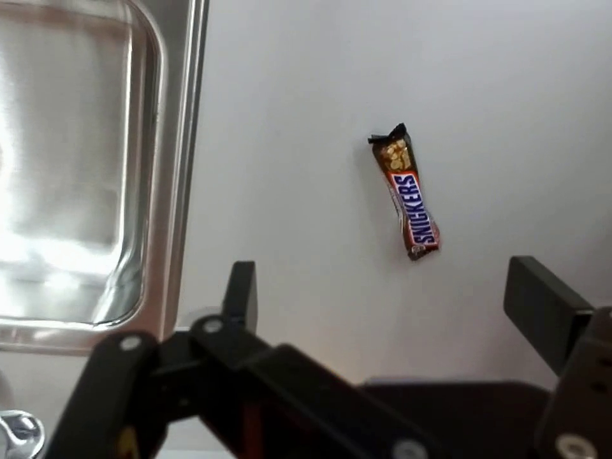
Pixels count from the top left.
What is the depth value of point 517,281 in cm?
15.4

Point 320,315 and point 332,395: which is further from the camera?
point 320,315

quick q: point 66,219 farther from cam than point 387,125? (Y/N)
Y

